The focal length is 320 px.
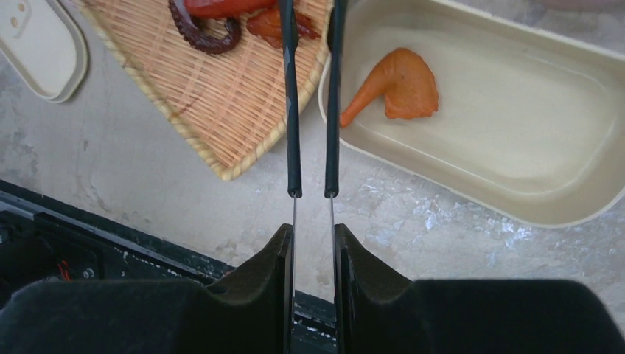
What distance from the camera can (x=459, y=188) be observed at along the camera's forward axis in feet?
0.715

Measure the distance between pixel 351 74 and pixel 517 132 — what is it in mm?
126

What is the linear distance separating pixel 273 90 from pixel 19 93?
355 mm

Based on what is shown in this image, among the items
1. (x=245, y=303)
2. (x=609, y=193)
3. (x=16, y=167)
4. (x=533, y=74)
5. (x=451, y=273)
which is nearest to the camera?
(x=245, y=303)

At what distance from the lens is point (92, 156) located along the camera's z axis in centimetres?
37.7

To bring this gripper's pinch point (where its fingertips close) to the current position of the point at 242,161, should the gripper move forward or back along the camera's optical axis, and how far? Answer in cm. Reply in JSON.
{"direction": "forward", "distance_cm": 11.3}

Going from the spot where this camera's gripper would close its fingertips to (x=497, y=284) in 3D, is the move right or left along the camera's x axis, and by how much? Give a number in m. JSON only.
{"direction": "right", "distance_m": 0.021}

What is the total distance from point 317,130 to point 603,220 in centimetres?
21.8

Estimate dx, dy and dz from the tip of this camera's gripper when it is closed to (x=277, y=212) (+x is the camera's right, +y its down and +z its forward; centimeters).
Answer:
(-3.8, 0.4, 16.3)

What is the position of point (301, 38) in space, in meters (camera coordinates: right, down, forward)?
(-0.013, -0.107, 0.239)

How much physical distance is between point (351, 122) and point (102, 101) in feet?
0.949

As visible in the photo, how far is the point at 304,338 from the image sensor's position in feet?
1.115

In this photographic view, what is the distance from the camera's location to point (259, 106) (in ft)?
0.873

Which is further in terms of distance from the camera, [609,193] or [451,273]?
[451,273]

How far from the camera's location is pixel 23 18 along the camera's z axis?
34.3 cm

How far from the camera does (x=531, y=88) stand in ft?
0.696

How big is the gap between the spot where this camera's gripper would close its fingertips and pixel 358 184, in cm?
13.4

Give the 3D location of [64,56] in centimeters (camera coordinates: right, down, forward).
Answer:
(-27.5, -13.5, 34.2)

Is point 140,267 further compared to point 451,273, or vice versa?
point 140,267

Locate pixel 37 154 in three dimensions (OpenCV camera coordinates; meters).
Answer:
(-0.366, -0.035, 0.411)

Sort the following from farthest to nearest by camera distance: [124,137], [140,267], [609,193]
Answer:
[140,267] → [124,137] → [609,193]

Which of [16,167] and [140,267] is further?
[16,167]

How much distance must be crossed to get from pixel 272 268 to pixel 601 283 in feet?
0.877

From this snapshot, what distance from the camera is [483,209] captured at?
0.807 feet

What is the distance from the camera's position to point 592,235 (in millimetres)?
225

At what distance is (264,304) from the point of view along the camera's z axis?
6.1 centimetres

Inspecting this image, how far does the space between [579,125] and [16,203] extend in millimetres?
652
